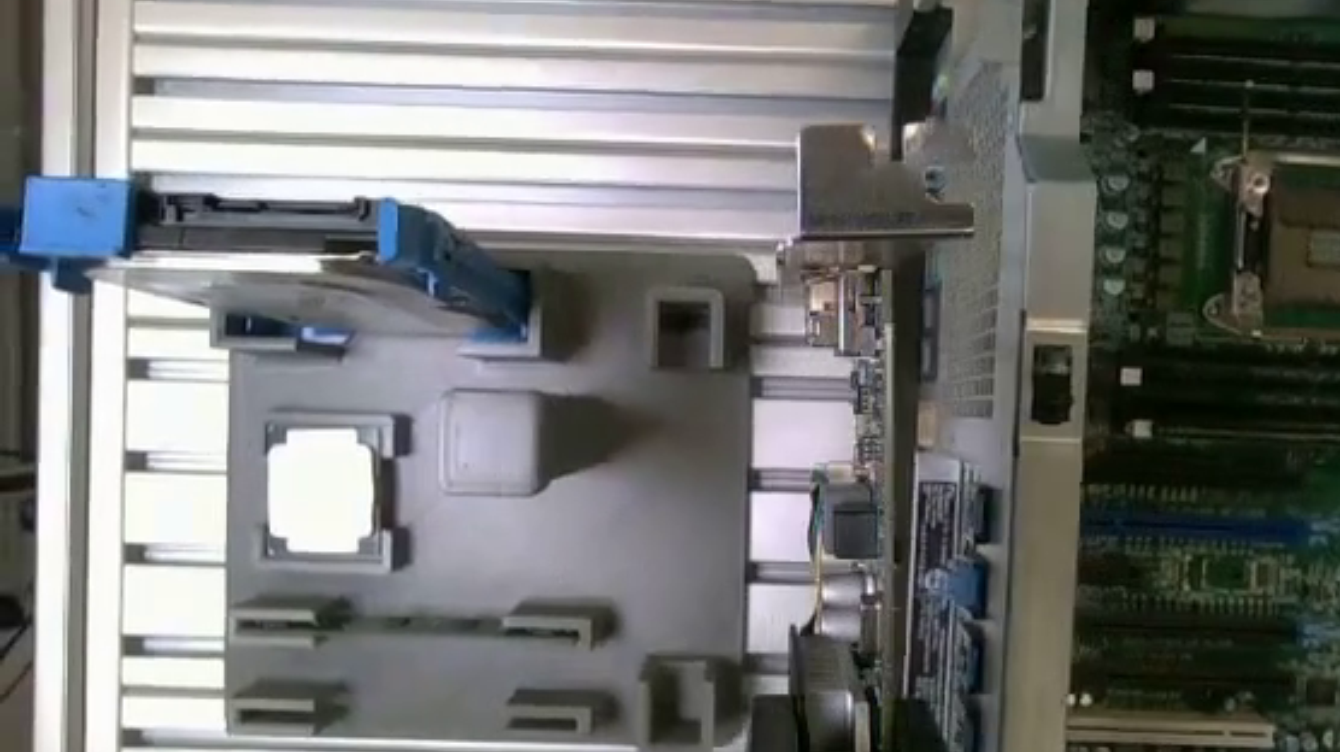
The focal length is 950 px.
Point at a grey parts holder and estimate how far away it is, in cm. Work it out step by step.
Position in the image: (555, 598)
Edge pixels: (230, 494), (746, 506)
Size in the image = sqrt((746 - 230)^2 + (506 - 494)^2) = 516 px
Physical size ≈ 21.5 cm
Depth = focal length * physical size / size in the image = 950 * 21.5 / 516 = 39.6 cm
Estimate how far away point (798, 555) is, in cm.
40.5
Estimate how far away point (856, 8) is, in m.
0.398
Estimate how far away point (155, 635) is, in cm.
40.4
